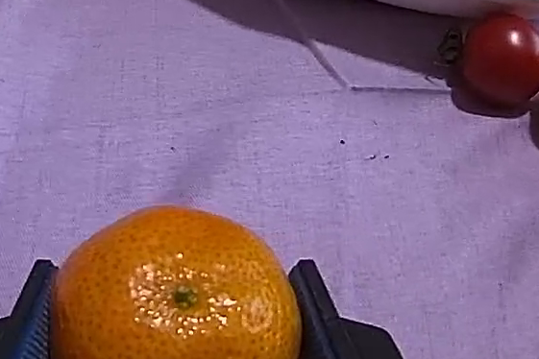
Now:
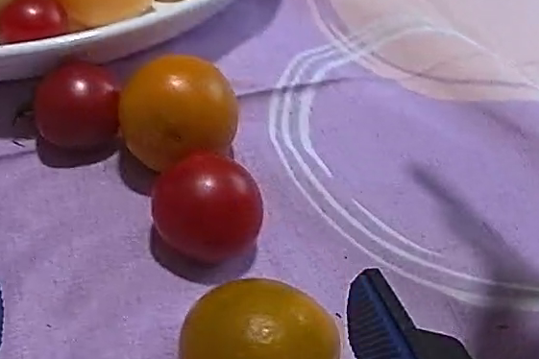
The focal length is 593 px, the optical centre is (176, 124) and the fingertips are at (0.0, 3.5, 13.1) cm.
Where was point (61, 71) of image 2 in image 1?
[497, 18]
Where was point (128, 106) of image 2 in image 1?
out of view
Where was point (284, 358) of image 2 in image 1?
out of view
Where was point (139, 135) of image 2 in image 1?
out of view
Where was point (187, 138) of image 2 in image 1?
out of view
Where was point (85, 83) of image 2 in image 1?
[519, 35]
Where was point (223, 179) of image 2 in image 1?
out of view
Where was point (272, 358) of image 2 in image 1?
out of view
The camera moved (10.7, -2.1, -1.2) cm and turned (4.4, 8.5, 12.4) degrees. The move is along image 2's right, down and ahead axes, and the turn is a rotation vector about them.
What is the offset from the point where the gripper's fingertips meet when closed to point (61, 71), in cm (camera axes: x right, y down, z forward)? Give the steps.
Match in image 1: (497, 18)
Lens distortion: too large to triangulate
Depth by eye ~ 19.0 cm
Right of the camera = (x - centre x) * depth / focal length = (61 - 176) * 19.0 / 593 = -3.7 cm
Down from the camera = (y - centre y) * depth / focal length = (71 - 124) * 19.0 / 593 = -1.7 cm
Offset = (right, down, depth) - fingertips = (-3.7, -1.7, 19.0) - (0.0, 3.5, 13.1) = (-3.7, -5.2, 5.9) cm
Is that point where the fingertips would close? no
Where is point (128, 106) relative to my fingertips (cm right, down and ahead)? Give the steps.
Match in image 1: out of view, so can't triangulate
Depth by eye ~ 17.8 cm
Right of the camera = (x - centre x) * depth / focal length = (128 - 176) * 17.8 / 593 = -1.4 cm
Down from the camera = (y - centre y) * depth / focal length = (106 - 124) * 17.8 / 593 = -0.5 cm
Offset = (right, down, depth) - fingertips = (-1.4, -0.5, 17.8) - (0.0, 3.5, 13.1) = (-1.4, -4.0, 4.7) cm
Is that point where the fingertips would close? no
